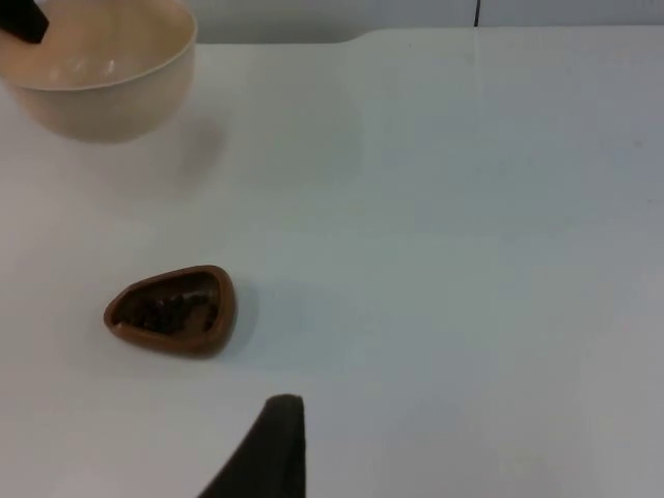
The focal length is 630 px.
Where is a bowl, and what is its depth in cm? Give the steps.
Pixel: (178, 311)
Edges: (106, 310), (236, 310)
Size in pixels = 236 - 106 = 130 px
Real size: about 9.5 cm
Distance from the camera = focal length * real size / size in pixels = 630 * 9.5 / 130 = 46.0 cm
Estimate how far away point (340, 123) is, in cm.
62.0
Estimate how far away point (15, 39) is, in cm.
45.2
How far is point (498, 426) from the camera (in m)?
0.410
